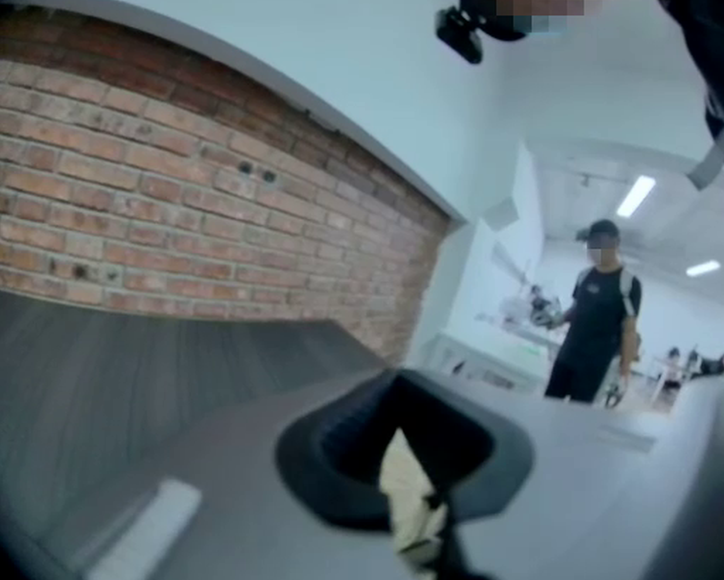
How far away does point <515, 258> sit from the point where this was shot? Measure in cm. 213.1 cm
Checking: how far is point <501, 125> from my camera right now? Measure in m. 0.906 m
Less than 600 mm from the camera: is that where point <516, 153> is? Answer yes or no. no
